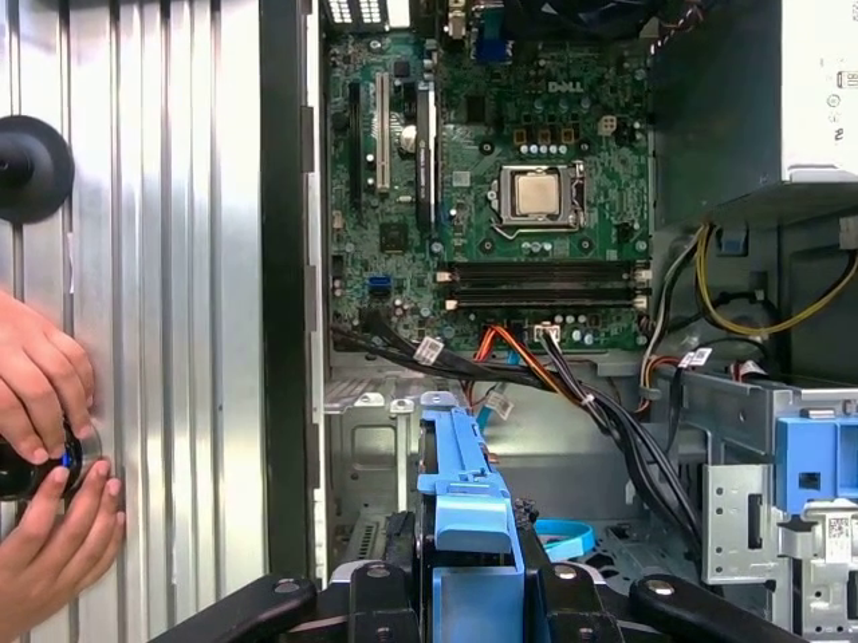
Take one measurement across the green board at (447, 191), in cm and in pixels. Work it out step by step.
Real size ≈ 24.2 cm
Edge pixels: (331, 191), (648, 191)
Apparent size = 648 - 331 = 317 px
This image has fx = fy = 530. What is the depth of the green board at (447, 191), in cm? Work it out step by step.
Depth = focal length × real size / apparent size = 530 × 24.2 / 317 = 40.5 cm
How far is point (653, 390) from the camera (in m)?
0.38
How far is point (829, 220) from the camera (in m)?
0.36
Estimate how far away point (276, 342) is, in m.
0.25
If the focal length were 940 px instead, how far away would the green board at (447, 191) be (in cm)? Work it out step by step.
Depth = focal length × real size / apparent size = 940 × 24.2 / 317 = 71.8 cm
